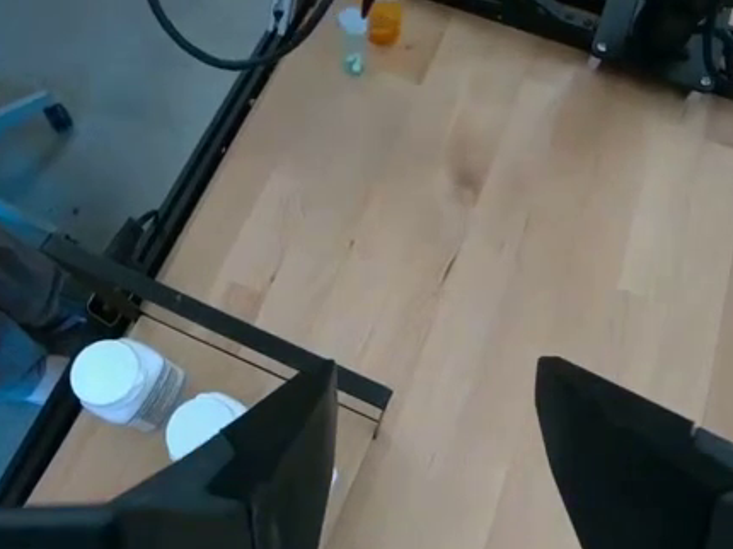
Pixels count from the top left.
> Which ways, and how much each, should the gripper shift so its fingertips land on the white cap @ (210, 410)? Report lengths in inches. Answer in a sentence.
The end effector reaches the white cap @ (210, 410) with its fingertips after moving 4.4 inches left, 4.6 inches down and 7.0 inches forward.
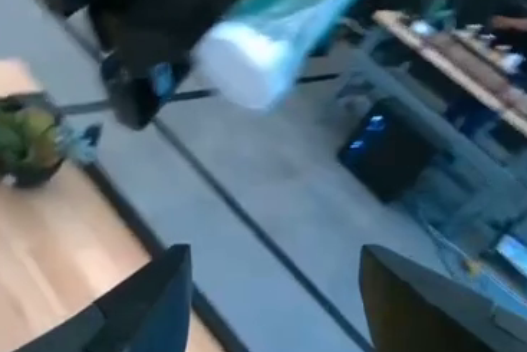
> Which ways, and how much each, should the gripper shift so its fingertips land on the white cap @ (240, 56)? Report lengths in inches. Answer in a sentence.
The end effector reaches the white cap @ (240, 56) with its fingertips after moving 0.2 inches left, 1.8 inches up and 1.5 inches forward.
